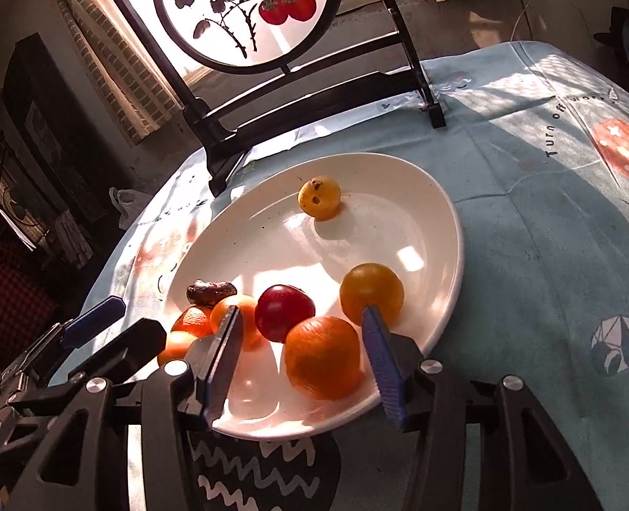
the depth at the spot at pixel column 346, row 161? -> around 26.6 centimeters
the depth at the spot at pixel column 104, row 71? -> around 73.0 centimeters
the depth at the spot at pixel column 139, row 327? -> around 10.9 centimeters
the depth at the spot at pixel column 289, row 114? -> around 39.0 centimeters
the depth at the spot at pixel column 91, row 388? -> around 5.9 centimeters
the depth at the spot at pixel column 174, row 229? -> around 40.2 centimeters
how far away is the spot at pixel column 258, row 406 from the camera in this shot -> around 16.6 centimeters
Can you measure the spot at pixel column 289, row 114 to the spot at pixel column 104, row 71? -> around 99.2 centimeters
